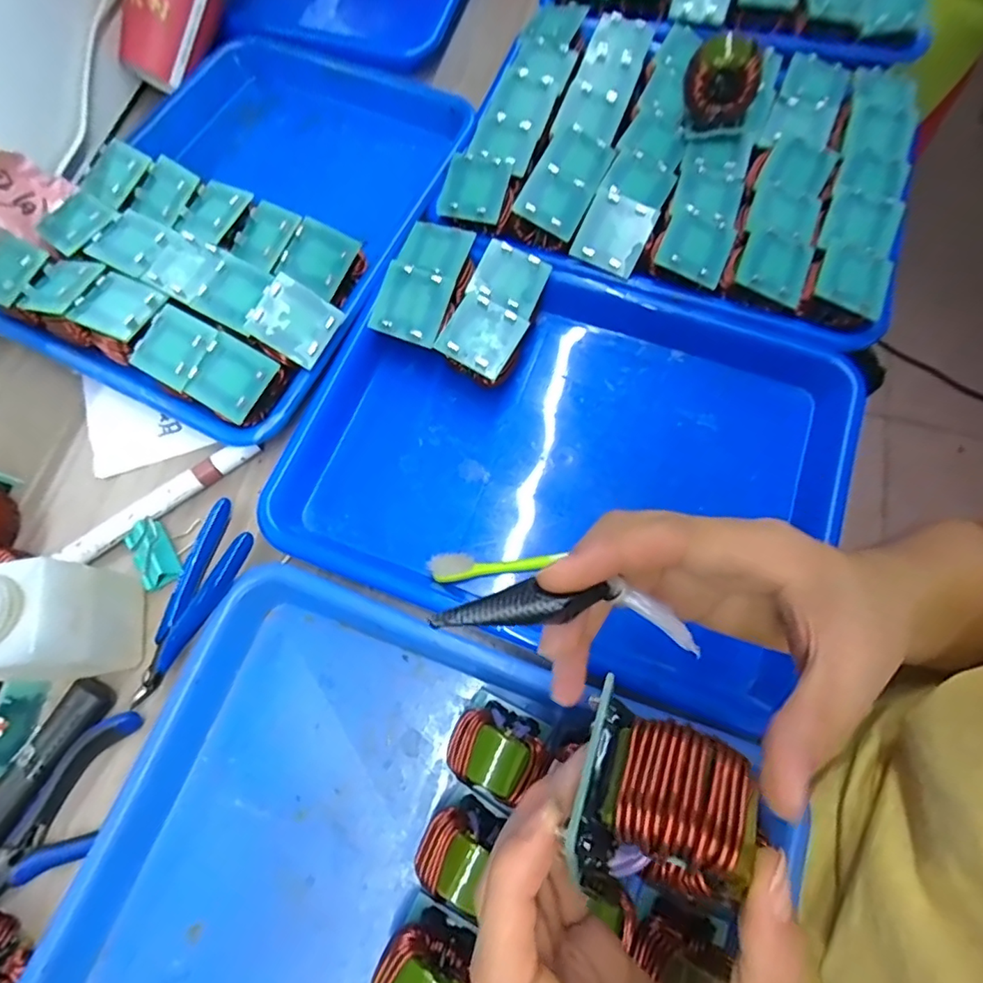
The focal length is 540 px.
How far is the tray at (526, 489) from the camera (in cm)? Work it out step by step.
Edges: (333, 363), (841, 532)
True size across the line of sight: about 34.9 cm
Apparent size = sqrt((841 - 333)^2 + (532 - 363)^2) = 535 px
Distance = focal length * true size / apparent size = 540 * 34.9 / 535 = 35.2 cm
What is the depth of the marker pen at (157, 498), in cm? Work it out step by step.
Edges: (67, 561), (247, 446)
True size across the line of sight: about 13.6 cm
Apparent size = sqrt((247 - 67)^2 + (561 - 446)^2) = 214 px
Distance = focal length * true size / apparent size = 540 * 13.6 / 214 = 34.3 cm
